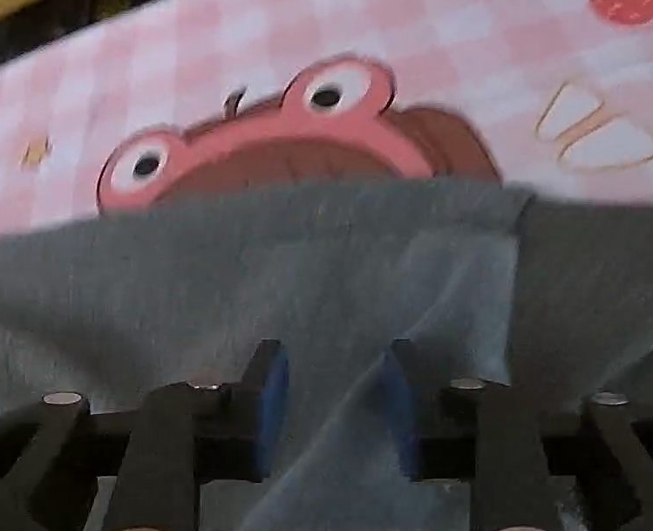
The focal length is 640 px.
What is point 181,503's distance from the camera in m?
0.066

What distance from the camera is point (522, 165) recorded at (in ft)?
0.744

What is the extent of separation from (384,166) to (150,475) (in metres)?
0.188

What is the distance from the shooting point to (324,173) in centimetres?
25.1

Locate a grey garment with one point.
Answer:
[90, 308]

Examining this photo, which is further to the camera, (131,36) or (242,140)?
(131,36)

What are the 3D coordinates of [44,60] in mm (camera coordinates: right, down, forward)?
(-178, -126, 369)

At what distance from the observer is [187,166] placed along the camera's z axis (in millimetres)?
276

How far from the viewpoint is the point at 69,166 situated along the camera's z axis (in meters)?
0.302

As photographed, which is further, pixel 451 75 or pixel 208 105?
pixel 208 105

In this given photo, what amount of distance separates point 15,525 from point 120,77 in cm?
31.1

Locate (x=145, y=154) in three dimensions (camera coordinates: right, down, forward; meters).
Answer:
(-0.083, -0.050, 0.289)

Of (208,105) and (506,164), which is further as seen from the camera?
(208,105)

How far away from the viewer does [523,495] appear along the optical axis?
0.220 ft

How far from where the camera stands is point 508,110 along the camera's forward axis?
0.793ft

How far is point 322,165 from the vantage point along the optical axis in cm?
25.4

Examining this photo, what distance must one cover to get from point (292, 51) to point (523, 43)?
10.9 centimetres

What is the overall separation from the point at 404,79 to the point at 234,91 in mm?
81

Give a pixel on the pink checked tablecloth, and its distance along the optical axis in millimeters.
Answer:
(527, 38), 259 millimeters
